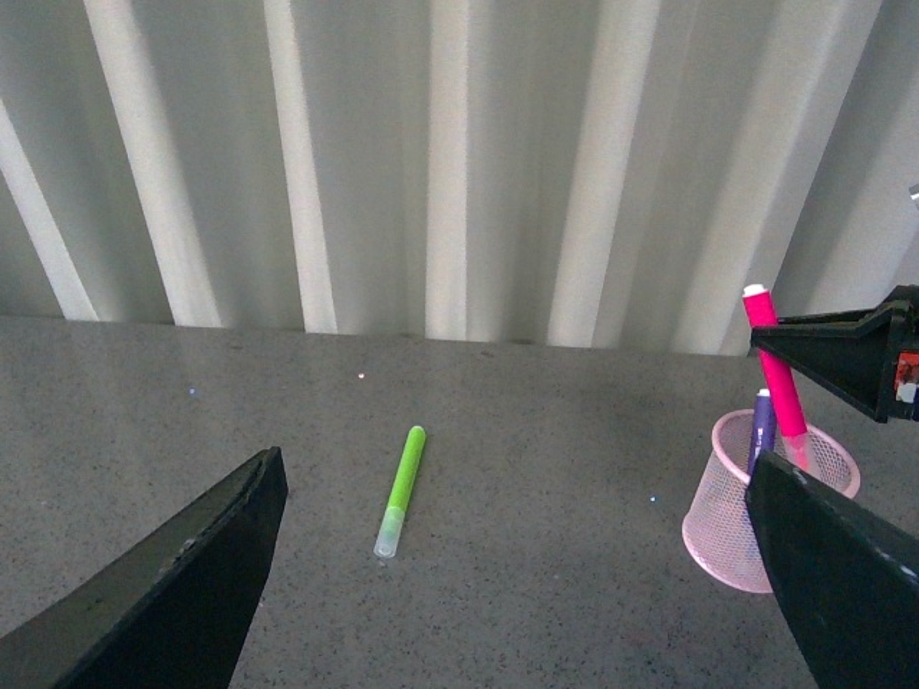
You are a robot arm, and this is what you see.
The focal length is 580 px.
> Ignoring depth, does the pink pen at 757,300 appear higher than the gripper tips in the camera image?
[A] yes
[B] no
[A] yes
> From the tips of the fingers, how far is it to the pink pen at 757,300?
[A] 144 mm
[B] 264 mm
[B] 264 mm
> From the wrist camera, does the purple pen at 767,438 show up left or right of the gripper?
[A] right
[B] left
[A] right
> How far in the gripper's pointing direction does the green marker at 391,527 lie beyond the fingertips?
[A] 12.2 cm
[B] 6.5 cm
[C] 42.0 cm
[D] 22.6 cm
[D] 22.6 cm
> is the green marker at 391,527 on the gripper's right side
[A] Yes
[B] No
[B] No
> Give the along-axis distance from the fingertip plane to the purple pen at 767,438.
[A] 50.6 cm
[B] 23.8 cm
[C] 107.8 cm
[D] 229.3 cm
[B] 23.8 cm
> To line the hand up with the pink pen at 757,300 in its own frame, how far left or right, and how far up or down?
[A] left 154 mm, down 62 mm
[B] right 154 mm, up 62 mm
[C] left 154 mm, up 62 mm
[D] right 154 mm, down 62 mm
[D] right 154 mm, down 62 mm
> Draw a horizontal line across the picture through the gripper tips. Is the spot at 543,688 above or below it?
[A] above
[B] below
[B] below
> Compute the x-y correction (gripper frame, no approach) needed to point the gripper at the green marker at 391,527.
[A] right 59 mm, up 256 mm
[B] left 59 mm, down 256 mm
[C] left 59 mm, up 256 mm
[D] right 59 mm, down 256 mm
[B] left 59 mm, down 256 mm
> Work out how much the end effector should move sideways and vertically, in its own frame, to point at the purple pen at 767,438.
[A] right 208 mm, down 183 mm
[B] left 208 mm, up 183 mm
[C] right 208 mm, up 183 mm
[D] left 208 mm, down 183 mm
[A] right 208 mm, down 183 mm
